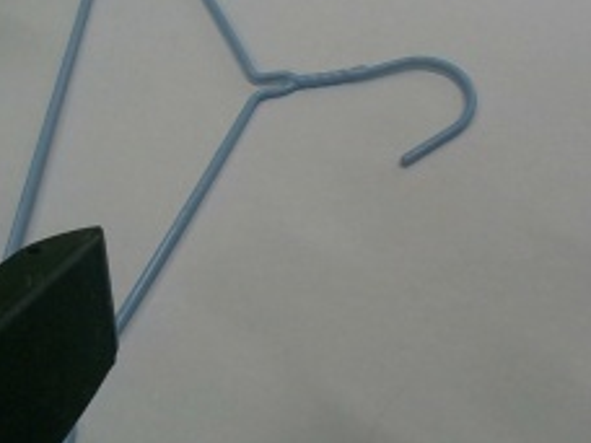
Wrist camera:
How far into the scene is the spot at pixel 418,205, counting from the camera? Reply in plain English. Its depth is about 22.5 centimetres.
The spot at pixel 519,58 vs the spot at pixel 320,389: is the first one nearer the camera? nope
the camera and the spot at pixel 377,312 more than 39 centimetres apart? nope
